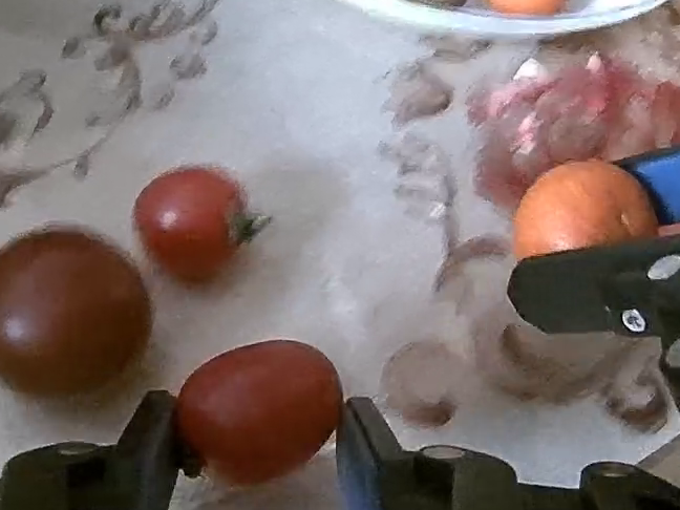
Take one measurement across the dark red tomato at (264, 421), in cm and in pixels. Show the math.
Real size ≈ 2.4 cm
Opposite edges: (237, 348), (284, 472)
Apparent size = √((284 - 237)² + (472 - 348)²) = 133 px
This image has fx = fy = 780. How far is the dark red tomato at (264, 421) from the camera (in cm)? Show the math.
Distance = focal length × real size / apparent size = 780 × 2.4 / 133 = 14.1 cm
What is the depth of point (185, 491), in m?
0.17
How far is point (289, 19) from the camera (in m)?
0.25
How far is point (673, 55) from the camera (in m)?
0.24
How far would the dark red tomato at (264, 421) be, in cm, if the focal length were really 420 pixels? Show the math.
Distance = focal length × real size / apparent size = 420 × 2.4 / 133 = 7.6 cm
